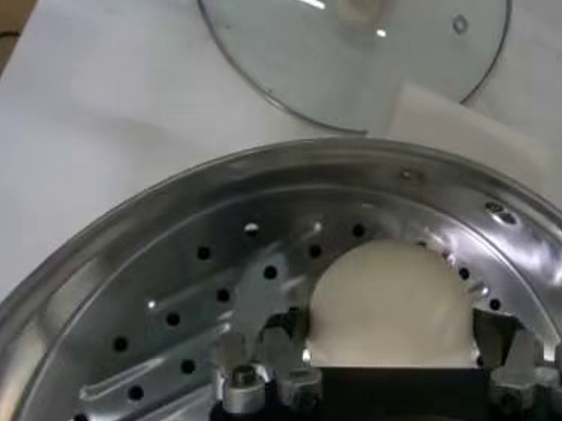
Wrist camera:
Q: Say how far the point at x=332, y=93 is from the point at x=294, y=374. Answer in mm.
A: 290
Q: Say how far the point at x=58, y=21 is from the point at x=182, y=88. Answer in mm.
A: 102
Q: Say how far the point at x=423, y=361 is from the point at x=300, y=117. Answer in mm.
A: 243
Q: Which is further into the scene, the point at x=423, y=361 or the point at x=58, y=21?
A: point at x=58, y=21
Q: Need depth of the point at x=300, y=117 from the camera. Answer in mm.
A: 400
